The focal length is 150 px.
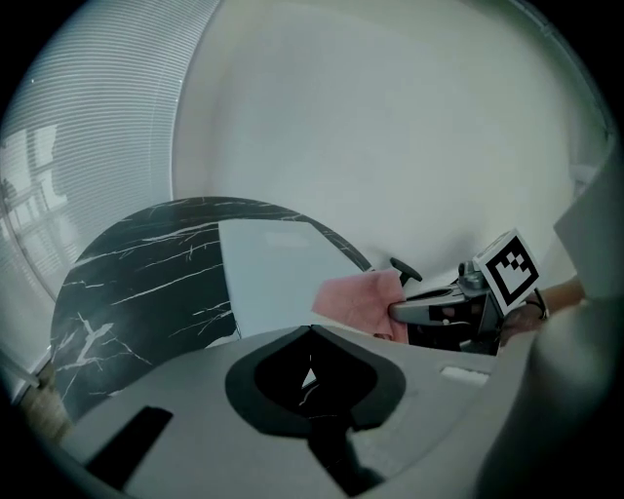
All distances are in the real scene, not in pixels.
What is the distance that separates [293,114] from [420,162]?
0.743m

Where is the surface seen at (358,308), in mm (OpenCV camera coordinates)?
(68, 85, 202)

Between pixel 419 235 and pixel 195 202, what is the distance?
1.114 meters

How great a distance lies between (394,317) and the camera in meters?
0.183

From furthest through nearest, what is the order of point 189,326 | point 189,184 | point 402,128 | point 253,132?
point 189,184 → point 253,132 → point 402,128 → point 189,326

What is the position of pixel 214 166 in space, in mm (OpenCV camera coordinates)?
(-770, -671, 940)

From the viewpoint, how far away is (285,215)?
56.7 centimetres

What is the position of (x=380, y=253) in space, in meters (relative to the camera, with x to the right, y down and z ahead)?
(0.432, 0.018, 0.871)

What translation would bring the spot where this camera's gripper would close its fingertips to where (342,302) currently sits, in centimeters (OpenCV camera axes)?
(3.7, 2.1, 9.3)

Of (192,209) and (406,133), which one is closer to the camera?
(192,209)

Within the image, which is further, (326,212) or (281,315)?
(326,212)

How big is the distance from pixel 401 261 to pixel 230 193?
1.276 m

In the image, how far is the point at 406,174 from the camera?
0.642 metres

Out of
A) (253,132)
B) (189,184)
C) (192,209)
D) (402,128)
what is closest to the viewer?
(192,209)

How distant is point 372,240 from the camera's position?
2.786 ft

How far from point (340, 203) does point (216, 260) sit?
71.5 centimetres

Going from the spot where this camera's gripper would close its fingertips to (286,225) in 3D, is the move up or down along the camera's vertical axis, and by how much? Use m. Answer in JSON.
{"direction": "up", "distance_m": 0.116}

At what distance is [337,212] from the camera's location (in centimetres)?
84.3

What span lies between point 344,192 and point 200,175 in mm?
1099

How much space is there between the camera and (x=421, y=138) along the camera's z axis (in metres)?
0.533

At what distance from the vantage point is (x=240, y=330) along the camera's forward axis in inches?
5.42

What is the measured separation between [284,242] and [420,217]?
2.648 ft

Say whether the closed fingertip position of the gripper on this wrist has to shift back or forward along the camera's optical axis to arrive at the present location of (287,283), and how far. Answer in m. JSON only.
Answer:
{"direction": "forward", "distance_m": 0.098}

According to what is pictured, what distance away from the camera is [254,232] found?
0.287 m

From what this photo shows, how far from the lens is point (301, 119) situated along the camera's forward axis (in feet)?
2.177

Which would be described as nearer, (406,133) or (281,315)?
(281,315)

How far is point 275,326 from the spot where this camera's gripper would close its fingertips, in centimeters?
7.0
